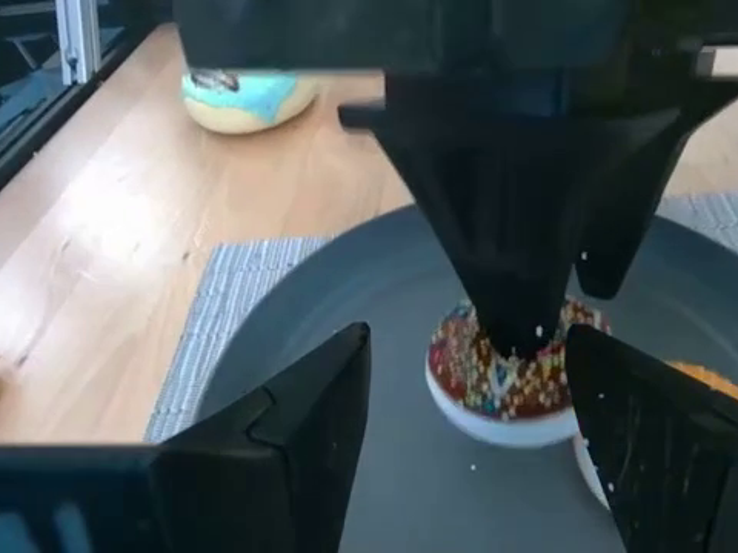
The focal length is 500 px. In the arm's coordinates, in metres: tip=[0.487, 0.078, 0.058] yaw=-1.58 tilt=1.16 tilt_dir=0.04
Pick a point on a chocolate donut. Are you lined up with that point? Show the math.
Chocolate donut: at (503, 377)
Going straight down, the gripper lands at: (468, 364)
Offset right in the picture: about 0.008 m
Offset up in the picture: about 0.004 m
Picture right, in the arm's axes = (cos(yaw), sin(yaw)) = (cos(-1.58), sin(-1.58)) = (-0.009, -1.000)
Picture up, in the arm's axes = (-sin(yaw), cos(yaw)) = (1.000, -0.009)
Move = offset right * picture right + offset up * picture up = 0.008 * (-0.009, -1.000) + 0.004 * (1.000, -0.009) = (0.004, -0.008) m
Goal = tip + move = (0.487, 0.078) + (0.004, -0.008) = (0.491, 0.070) m
Length of the move = sqrt(0.004^2 + (-0.008)^2) = 0.009 m
Lined up (within 0.02 m)? 0.009 < 0.02, so yes
